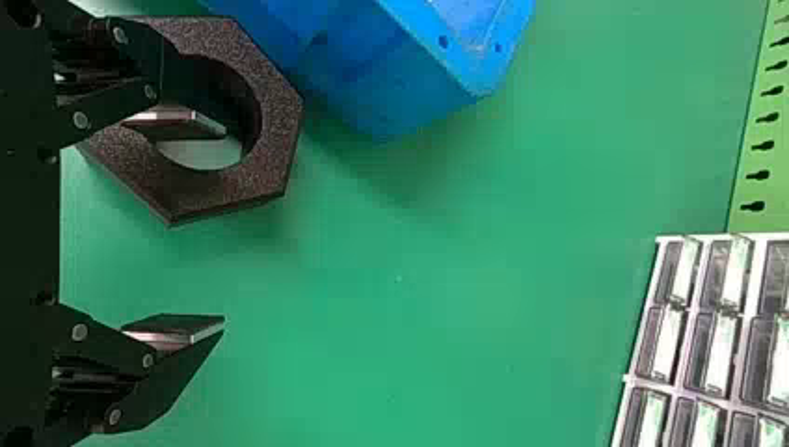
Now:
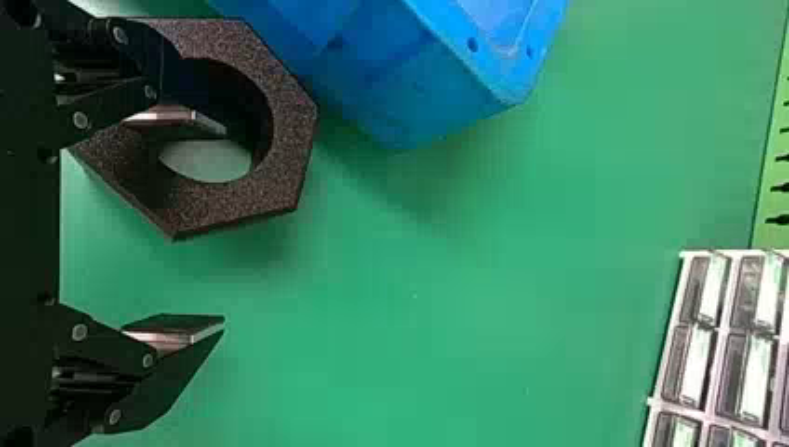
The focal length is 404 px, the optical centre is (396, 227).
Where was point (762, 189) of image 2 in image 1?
[738, 175]
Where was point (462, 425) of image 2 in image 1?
[445, 398]
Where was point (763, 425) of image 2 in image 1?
[726, 396]
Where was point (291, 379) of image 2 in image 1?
[282, 353]
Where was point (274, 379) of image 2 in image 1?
[267, 353]
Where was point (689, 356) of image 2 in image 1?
[661, 335]
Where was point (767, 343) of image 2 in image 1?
[732, 320]
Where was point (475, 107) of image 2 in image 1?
[448, 99]
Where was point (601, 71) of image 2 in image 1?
[580, 64]
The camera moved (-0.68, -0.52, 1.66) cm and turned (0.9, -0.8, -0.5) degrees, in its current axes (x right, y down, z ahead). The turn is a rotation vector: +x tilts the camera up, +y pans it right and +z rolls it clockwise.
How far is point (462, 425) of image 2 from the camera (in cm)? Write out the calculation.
Match in image 1: (445, 398)
Lens distortion: small
With the camera's turn undone = (445, 398) rotated by (-0.9, 0.8, 0.5) degrees = (450, 406)
Parallax in y = 406 - 425 = -19 px
Pixels from centre = 406 - 227 = 179 px
Depth = (focal length * move down - pixels from centre * move ahead) / parallax = (404 * (-0.52) - 179 * 1.66) / (-19) = (-210.08 - 297.14) / (-19) = -507.22 / (-19) = 26.7 cm
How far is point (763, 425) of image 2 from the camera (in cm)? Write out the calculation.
Match in image 1: (726, 396)
Lens distortion: small
With the camera's turn undone = (726, 396) rotated by (-0.9, 0.8, 0.5) degrees = (736, 408)
Parallax in x = 736 - 763 = -27 px
Pixels from centre = 736 - 396 = 340 px
Depth = (focal length * move right - pixels from centre * move ahead) / parallax = (404 * (-0.68) - 340 * 1.66) / (-27) = (-274.72 - 564.4) / (-27) = -839.12 / (-27) = 31.1 cm
